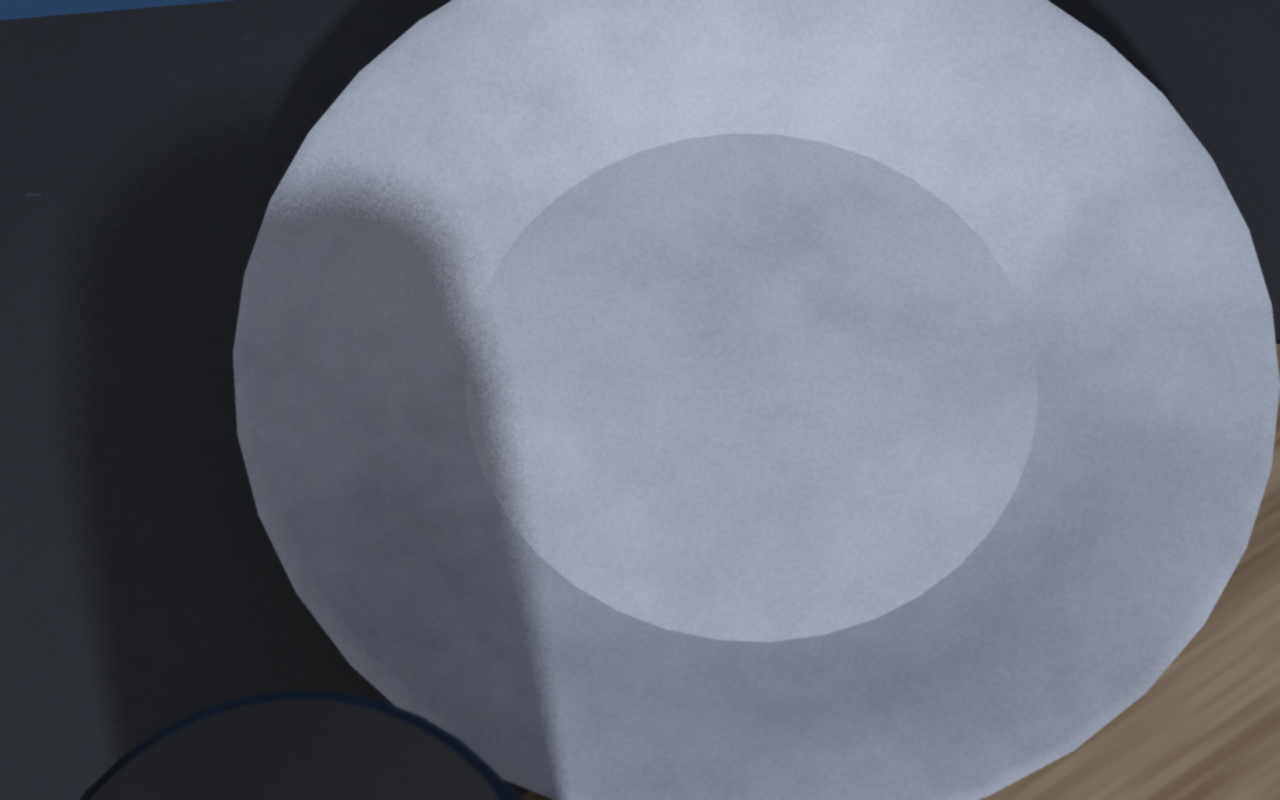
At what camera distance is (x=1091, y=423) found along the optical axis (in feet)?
1.451

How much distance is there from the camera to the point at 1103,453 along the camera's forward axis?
0.438 metres

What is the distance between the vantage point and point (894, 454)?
44.4 centimetres

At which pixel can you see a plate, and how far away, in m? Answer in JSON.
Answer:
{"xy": [756, 390], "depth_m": 0.451}

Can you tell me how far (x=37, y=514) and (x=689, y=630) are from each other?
0.135 meters

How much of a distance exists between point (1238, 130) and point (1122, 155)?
0.041m

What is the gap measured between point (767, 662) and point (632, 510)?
1.65 inches

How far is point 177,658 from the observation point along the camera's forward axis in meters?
0.433

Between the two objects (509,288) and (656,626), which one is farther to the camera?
(509,288)

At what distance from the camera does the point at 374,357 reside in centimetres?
44.8

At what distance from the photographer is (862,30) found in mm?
479

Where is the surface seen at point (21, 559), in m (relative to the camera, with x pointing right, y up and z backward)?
(-0.124, -0.032, -0.443)

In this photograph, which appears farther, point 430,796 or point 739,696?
point 739,696

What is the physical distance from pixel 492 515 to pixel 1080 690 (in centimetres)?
11.9

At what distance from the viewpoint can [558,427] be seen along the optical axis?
44.8 centimetres

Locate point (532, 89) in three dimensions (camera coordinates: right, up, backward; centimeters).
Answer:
(-2.3, 6.7, -47.5)

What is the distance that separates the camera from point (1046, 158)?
1.529 feet

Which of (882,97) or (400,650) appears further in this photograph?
(882,97)
